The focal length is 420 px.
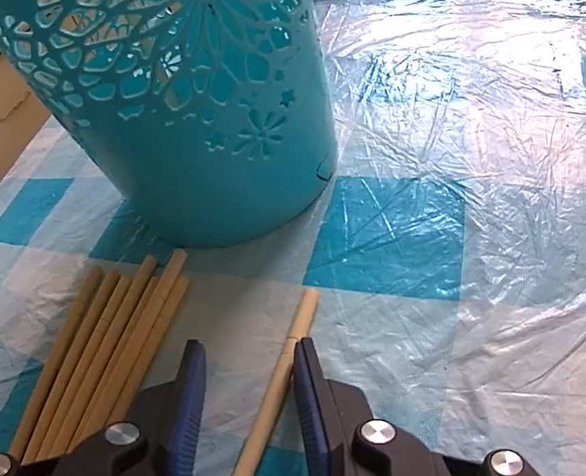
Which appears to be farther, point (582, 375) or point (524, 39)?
point (524, 39)

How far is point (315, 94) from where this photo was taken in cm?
14.9

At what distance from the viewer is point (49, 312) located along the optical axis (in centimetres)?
17.1

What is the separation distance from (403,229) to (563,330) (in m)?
0.069

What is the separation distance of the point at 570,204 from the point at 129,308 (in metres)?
0.179

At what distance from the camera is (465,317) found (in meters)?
0.125

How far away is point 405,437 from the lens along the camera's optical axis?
0.260 feet

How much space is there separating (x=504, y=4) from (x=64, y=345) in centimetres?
34.3

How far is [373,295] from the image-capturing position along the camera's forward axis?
0.140 meters

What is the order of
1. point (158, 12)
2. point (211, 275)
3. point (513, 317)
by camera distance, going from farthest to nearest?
point (211, 275), point (513, 317), point (158, 12)

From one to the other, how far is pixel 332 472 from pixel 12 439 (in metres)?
0.139

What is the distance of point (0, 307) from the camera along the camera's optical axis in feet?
0.597

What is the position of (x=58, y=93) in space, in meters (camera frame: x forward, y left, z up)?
(0.109, 0.070, 0.045)

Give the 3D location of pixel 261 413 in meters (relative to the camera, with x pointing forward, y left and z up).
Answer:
(0.122, 0.009, -0.054)

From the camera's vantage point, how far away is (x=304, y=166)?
0.525ft

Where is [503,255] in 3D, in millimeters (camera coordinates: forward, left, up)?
(135, -74, -5)

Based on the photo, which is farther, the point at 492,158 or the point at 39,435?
the point at 492,158

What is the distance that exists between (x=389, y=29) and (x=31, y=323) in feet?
0.905

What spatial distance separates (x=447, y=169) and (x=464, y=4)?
178 mm

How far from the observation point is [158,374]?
139 millimetres

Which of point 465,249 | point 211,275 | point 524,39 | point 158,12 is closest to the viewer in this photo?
point 158,12

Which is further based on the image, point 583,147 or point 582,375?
point 583,147

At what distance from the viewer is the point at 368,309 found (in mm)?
137
